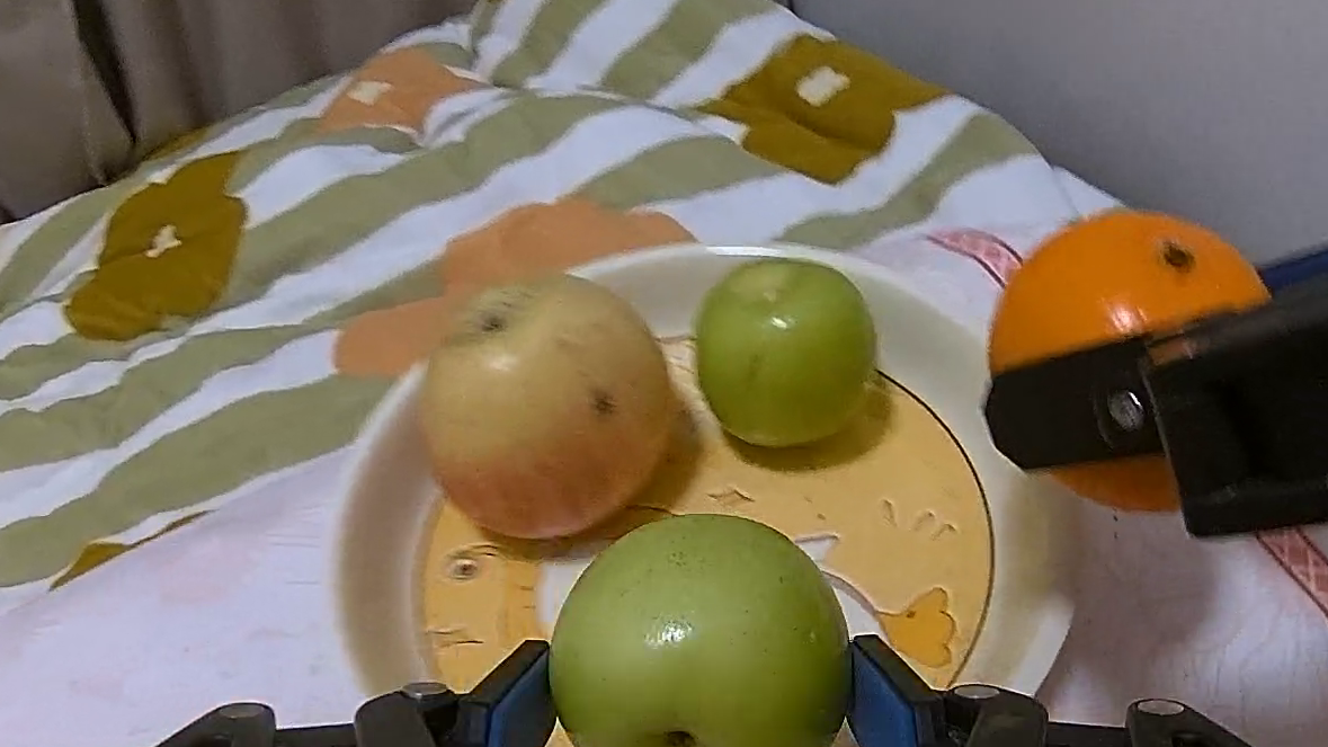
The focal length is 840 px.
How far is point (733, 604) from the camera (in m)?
0.130
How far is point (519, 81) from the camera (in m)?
0.921
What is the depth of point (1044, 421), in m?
0.118
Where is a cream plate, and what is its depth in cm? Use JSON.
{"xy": [938, 547], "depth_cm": 22.2}
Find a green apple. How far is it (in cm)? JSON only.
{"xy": [701, 642], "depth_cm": 12.7}
